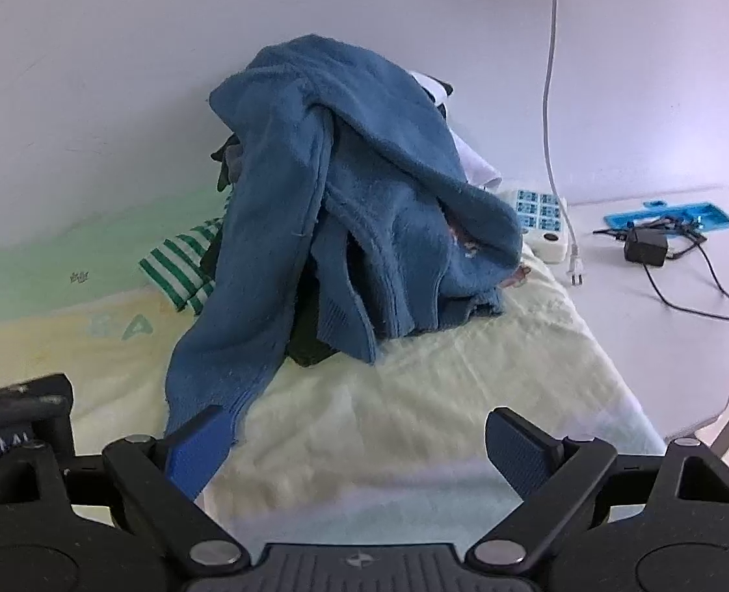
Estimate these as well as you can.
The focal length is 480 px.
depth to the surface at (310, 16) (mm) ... 581
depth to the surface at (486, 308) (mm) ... 443
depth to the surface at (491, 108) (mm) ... 711
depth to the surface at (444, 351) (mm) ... 406
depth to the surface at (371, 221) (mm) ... 381
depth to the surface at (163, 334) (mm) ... 464
